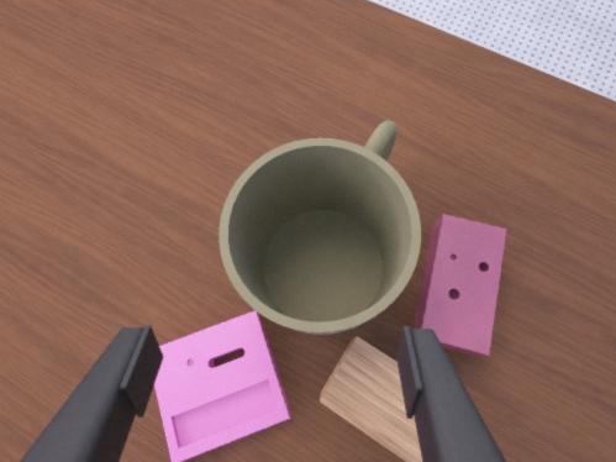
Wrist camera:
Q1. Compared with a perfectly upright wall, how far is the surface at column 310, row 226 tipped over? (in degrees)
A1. 90

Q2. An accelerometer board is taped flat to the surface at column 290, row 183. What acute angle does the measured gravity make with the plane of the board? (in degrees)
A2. 1

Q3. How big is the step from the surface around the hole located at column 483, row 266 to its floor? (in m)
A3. 0.01

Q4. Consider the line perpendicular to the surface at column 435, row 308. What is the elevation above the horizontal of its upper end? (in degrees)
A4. 90

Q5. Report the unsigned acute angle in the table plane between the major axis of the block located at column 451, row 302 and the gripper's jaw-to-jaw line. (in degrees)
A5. 75

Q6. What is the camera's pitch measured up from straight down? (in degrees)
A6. 17

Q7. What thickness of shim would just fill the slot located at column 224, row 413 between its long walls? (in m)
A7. 0.02

